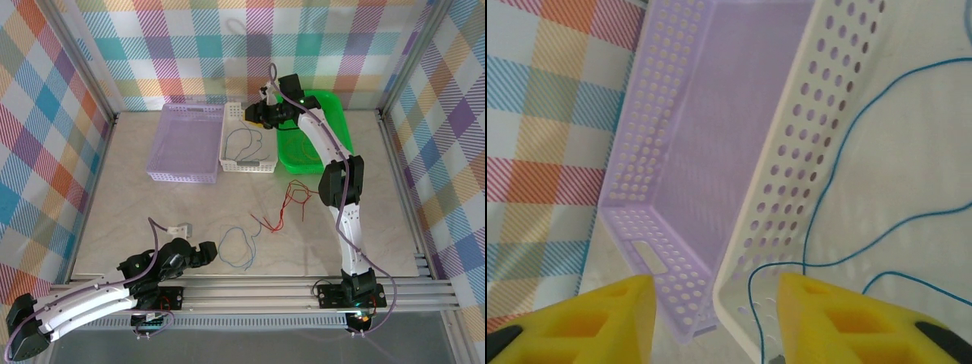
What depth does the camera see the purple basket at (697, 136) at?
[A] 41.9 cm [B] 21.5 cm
A
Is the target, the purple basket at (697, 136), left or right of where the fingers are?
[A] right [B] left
B
